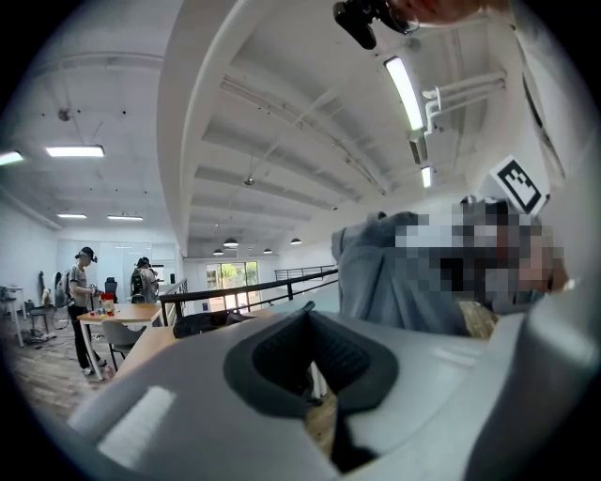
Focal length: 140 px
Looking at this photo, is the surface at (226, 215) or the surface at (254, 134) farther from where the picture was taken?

surface at (226, 215)

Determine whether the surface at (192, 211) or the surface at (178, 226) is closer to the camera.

surface at (178, 226)

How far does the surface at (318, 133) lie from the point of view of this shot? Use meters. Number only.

2.12

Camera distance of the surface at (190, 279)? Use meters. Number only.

6.11

